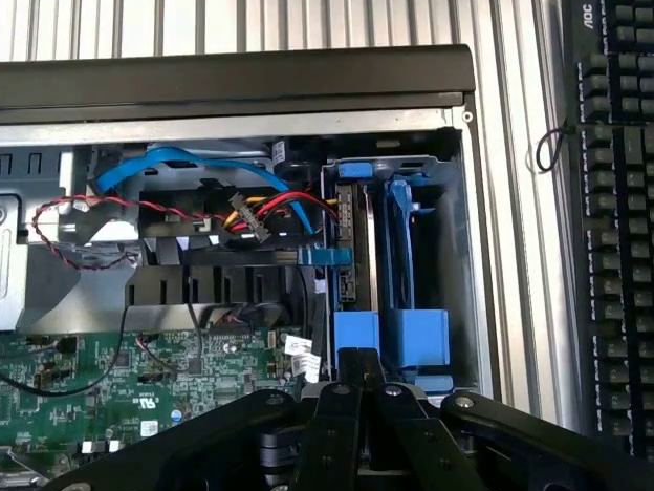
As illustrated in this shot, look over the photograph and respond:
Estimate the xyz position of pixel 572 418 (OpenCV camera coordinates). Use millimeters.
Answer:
(208, 146, 344)

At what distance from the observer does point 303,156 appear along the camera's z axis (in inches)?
8.69

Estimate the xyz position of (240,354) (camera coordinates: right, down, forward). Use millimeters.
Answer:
(-70, 88, 333)

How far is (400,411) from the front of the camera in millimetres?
100

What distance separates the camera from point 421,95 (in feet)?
0.656

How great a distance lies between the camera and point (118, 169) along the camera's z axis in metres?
0.212

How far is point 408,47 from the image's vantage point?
8.10 inches

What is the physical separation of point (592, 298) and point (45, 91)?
39.8 centimetres

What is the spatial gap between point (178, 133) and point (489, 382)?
18.5 centimetres

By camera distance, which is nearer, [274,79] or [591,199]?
[274,79]

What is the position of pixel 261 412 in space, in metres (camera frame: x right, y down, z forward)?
(-0.016, 0.040, 0.098)

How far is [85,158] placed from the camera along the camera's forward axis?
215 mm

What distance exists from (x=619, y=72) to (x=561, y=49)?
0.215ft

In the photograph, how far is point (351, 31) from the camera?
39.8cm

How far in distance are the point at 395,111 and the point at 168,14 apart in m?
0.319

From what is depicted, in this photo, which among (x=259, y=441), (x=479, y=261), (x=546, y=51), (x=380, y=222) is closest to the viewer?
(x=259, y=441)

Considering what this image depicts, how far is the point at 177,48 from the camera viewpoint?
0.395 m

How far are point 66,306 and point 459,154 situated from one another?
338mm

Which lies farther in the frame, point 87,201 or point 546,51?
point 546,51

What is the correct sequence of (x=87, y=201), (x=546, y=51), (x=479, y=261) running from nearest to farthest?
(x=479, y=261)
(x=87, y=201)
(x=546, y=51)

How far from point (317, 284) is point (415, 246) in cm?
6.5

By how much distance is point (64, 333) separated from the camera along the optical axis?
34.4cm

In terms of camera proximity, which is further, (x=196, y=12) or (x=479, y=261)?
(x=196, y=12)
